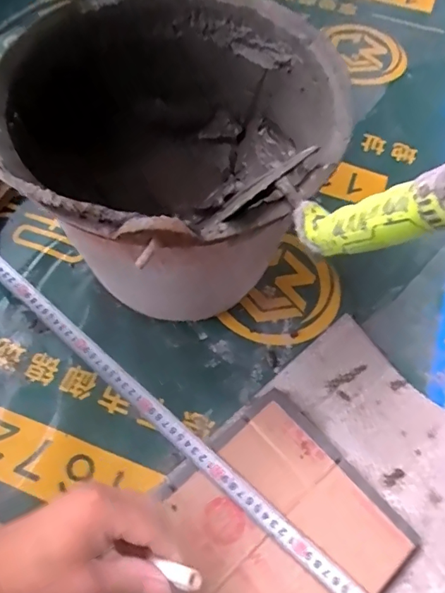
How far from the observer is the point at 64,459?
0.504 metres

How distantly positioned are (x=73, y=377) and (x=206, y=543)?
226 millimetres

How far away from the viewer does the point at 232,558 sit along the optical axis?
1.454 ft

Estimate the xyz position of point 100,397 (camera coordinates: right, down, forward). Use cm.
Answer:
(-13.6, 11.2, 53.4)

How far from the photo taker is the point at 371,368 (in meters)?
0.558

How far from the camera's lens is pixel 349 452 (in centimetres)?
51.1

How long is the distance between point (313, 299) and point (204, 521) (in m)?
0.288

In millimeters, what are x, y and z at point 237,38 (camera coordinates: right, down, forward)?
(16, -270, 503)

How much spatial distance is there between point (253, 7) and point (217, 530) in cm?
51.2

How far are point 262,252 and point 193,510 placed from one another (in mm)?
252

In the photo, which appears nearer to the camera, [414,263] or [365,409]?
[365,409]

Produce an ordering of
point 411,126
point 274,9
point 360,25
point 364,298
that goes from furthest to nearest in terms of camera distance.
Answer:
point 360,25, point 411,126, point 364,298, point 274,9

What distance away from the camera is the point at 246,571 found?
43.9 cm

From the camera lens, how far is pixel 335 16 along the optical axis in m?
0.883

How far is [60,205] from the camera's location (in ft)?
1.124

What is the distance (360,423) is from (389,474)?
57 millimetres

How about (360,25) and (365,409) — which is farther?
(360,25)

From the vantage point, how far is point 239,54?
0.506 m

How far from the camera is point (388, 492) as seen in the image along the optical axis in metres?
0.495

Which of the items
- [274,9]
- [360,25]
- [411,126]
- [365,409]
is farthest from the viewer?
[360,25]

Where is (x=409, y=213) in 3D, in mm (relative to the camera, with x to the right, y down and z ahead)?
(105, -46, 274)

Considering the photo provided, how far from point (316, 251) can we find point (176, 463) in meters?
0.285
